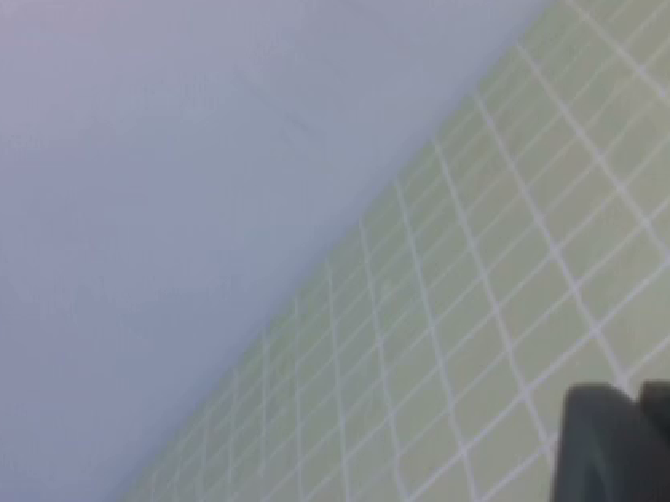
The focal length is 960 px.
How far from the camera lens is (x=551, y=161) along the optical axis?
70.0cm

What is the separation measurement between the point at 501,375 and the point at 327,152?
395mm

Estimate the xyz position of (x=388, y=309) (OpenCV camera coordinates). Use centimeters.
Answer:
(4.3, 4.8, 78.4)

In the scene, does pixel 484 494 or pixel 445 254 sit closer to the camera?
pixel 484 494

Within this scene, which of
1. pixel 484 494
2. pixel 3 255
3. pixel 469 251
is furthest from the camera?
pixel 3 255

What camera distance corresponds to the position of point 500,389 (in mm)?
572

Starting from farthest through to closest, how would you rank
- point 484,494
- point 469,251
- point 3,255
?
1. point 3,255
2. point 469,251
3. point 484,494

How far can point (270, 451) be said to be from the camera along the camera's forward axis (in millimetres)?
815

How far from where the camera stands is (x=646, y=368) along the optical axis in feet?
1.558

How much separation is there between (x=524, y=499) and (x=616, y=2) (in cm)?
44.1

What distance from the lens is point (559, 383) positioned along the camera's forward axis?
528 millimetres

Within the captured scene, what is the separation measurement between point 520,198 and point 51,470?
613 mm

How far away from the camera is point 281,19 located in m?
0.864

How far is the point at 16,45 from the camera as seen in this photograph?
2.770ft

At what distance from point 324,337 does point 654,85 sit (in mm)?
361

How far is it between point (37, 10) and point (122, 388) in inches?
15.43

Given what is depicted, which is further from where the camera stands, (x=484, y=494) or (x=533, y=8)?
(x=533, y=8)

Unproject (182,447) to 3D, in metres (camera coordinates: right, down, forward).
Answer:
(-0.165, 0.213, 1.036)

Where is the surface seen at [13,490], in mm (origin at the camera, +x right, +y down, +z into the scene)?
(-351, 262, 1033)

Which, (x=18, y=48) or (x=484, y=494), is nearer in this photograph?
(x=484, y=494)

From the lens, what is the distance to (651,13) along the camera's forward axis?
70.9 centimetres

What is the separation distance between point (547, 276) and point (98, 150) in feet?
1.524

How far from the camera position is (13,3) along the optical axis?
830 millimetres
